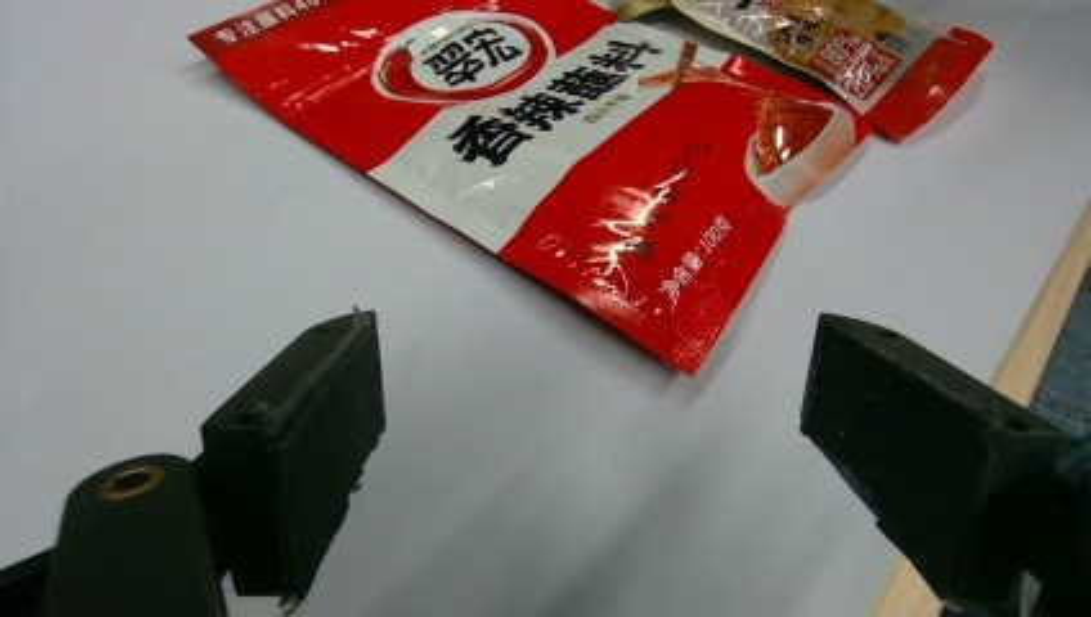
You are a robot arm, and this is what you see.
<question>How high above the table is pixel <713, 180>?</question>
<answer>1.9 centimeters.</answer>
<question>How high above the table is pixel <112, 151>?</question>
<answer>0.0 centimeters.</answer>
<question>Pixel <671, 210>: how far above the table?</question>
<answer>1.8 centimeters.</answer>
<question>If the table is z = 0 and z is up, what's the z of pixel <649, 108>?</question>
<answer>1.6 centimeters.</answer>
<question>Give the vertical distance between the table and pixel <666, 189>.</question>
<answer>1.8 centimeters.</answer>
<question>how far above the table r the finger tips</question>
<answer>3.8 centimeters.</answer>
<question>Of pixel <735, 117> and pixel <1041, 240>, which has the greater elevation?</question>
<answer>Pixel <735, 117>.</answer>
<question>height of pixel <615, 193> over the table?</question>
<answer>1.7 centimeters.</answer>
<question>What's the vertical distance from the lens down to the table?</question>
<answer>13.4 centimeters.</answer>
